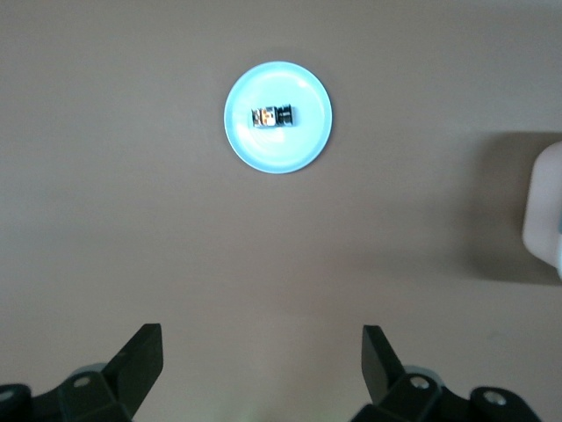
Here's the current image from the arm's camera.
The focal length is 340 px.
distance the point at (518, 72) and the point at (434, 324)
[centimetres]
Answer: 45.2 cm
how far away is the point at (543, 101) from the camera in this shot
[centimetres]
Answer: 54.8 cm
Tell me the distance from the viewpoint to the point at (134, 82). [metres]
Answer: 0.617 m
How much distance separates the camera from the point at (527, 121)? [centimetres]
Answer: 55.5 cm
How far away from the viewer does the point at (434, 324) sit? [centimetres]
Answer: 62.5 cm
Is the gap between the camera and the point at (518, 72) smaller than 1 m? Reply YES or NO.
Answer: YES
